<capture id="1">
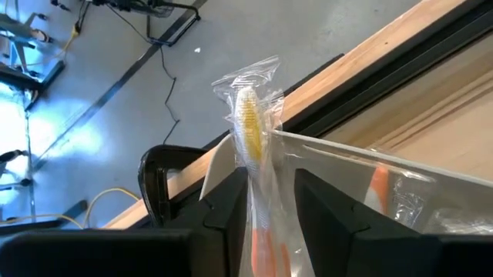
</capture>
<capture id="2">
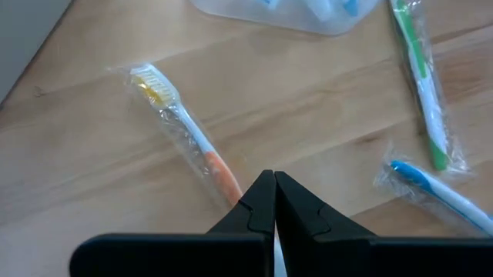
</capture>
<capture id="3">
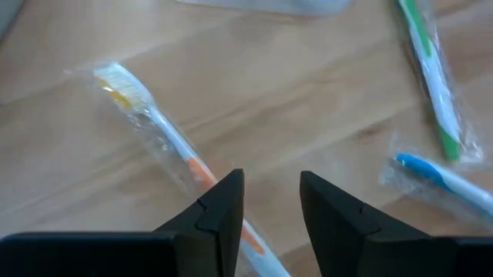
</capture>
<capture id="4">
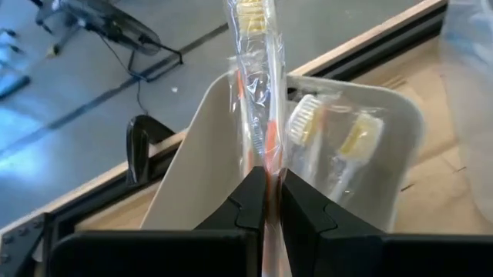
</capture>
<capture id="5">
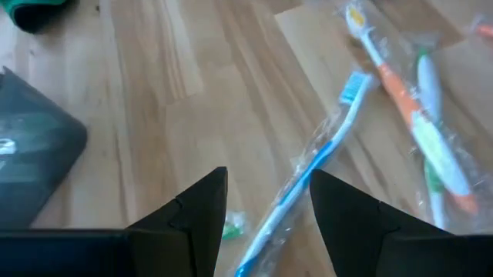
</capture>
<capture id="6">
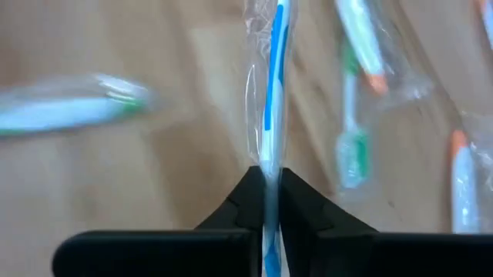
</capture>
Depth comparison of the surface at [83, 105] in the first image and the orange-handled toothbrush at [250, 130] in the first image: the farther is the surface at [83, 105] in the first image.
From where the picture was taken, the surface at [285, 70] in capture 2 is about 0.16 meters away.
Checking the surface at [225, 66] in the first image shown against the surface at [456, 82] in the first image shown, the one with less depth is the surface at [456, 82] in the first image shown.
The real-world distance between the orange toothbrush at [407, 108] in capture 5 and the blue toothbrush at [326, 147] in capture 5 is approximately 0.07 meters.
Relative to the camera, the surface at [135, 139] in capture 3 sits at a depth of 0.13 meters.
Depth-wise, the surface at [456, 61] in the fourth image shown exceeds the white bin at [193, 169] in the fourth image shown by 0.04 meters.
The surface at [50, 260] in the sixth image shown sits 0.12 meters from the camera.
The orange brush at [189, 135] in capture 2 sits 0.15 meters from the camera.
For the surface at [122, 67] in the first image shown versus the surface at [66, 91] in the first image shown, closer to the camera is the surface at [122, 67] in the first image shown.
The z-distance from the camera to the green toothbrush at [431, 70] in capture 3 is 0.14 meters.
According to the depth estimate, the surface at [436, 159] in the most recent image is 0.15 meters from the camera.
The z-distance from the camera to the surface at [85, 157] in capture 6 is 0.13 meters.
